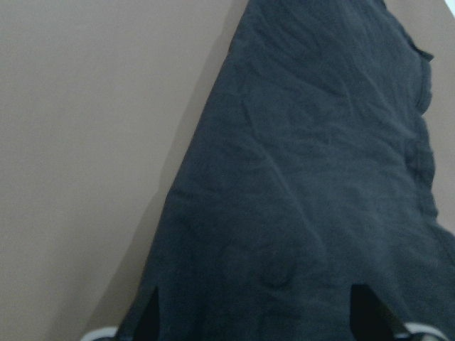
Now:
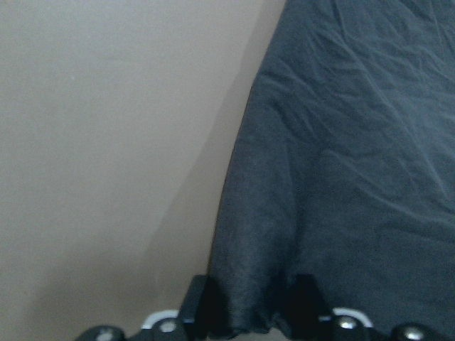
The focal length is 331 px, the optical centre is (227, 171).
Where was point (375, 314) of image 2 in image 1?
out of view
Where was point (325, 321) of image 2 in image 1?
on the gripper
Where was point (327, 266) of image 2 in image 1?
out of view
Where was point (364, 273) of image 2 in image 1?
out of view
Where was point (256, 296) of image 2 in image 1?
out of view
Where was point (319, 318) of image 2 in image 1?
on the gripper
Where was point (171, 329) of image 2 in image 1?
out of view
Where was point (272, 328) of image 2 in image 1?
out of view
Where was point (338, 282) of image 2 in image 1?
out of view
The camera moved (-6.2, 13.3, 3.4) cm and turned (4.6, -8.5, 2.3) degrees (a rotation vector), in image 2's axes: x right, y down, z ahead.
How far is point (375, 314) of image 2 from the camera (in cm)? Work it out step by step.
Same point in image 1: out of view, so can't triangulate
Depth by eye ≈ 18.0 cm
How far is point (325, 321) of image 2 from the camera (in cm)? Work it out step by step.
Same point in image 1: it moves with the camera, so can't triangulate
Depth by eye ≈ 10.9 cm
